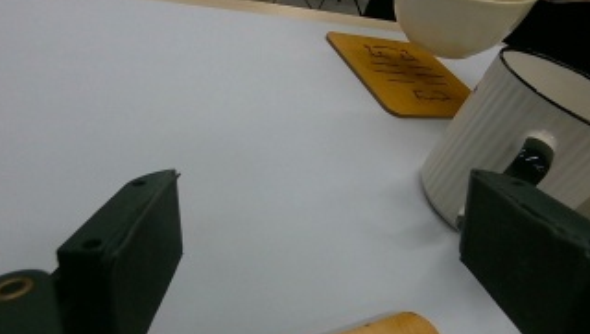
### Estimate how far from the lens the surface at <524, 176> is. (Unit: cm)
Maybe 17.7 centimeters.

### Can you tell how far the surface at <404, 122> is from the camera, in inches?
Close to 13.2 inches.

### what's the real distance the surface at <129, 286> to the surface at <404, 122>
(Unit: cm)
They're about 29.8 centimeters apart.

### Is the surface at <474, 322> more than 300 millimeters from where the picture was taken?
No

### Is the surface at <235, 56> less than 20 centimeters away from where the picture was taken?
No

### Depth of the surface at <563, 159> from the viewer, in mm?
Its depth is about 198 millimeters.

